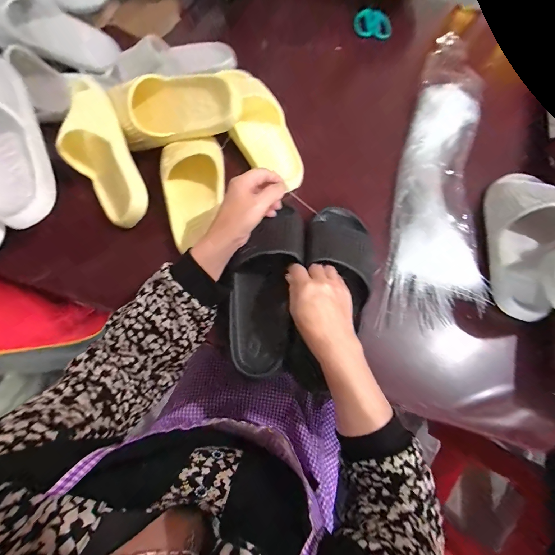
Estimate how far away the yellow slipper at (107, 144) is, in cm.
43.8
